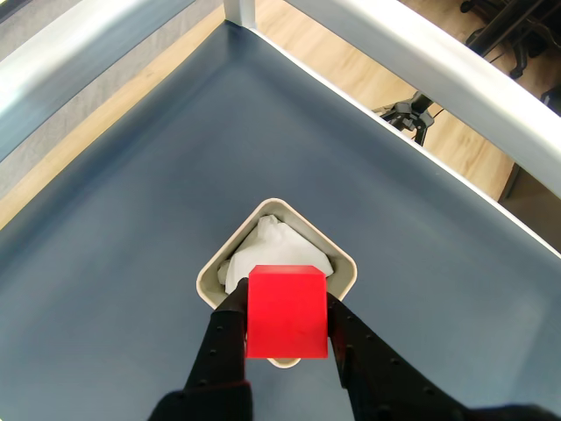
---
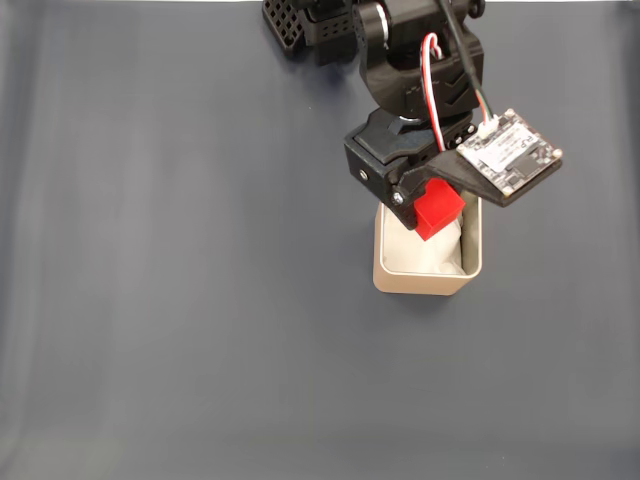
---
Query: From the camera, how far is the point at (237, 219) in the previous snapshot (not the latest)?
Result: 31.2 cm.
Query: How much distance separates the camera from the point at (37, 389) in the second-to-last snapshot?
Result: I'd estimate 25.4 cm.
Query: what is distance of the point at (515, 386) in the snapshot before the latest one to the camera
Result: 28.5 cm from the camera.
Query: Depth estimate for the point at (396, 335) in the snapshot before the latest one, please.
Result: Looks like 28.8 cm.
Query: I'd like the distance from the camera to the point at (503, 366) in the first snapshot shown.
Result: Roughly 28.7 cm from the viewpoint.
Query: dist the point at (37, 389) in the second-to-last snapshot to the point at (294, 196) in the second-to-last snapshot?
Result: approx 27.9 cm
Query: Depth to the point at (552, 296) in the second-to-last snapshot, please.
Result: The point at (552, 296) in the second-to-last snapshot sits about 30.4 cm away.
